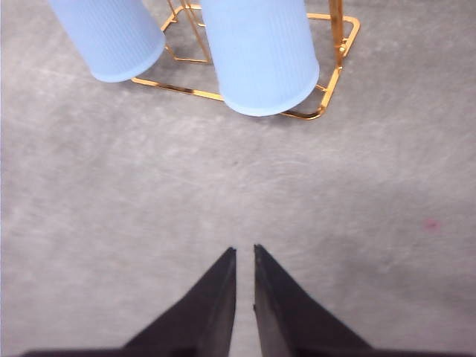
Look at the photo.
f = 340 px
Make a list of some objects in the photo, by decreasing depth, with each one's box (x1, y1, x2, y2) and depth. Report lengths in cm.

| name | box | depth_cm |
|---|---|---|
| gold wire rack | [132, 0, 360, 120] | 29.7 |
| light blue cup | [49, 0, 165, 82] | 29.6 |
| light blue cup | [201, 0, 319, 116] | 23.0 |

